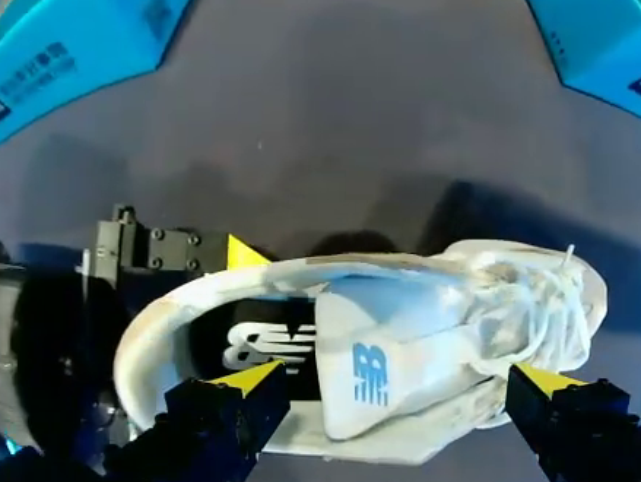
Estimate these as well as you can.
Prompt: What is the true 3D distance from pixel (491,75) to pixel (584,178) in millimeters? A rough figure will do.
Response: 137

Prompt: From the camera's point of view, which is nearer: pixel (332,311) or pixel (454,5)?
Response: pixel (332,311)

Prompt: Find the distance between pixel (425,100) and the camera. Use millimeters. A rough figure will do.
Response: 220

Prompt: What is the distance between the camera and pixel (491,75) in millimeters? A rough figure will do.
Response: 223

Prompt: camera to pixel (319,478) distance pls
Use millimeters. A rough figure will do.
Response: 186

Prompt: Guess how far pixel (510,225) is from the lens. Use millimeters. A rough figure will do.
Response: 205

Prompt: How far into the scene is pixel (584,178), counting from the camera in millimeters? A rough figure will do.
Response: 209

